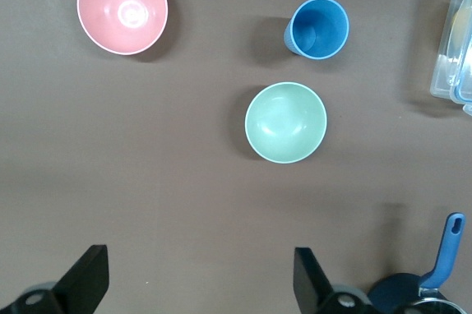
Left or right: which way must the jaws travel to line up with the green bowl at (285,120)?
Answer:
My answer: right.
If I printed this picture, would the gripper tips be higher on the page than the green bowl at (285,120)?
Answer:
No.
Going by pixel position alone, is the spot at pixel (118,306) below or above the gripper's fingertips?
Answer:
The spot at pixel (118,306) appears below the gripper's fingertips in the 2D image.
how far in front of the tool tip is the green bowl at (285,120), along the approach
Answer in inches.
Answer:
Still 16.2 inches.
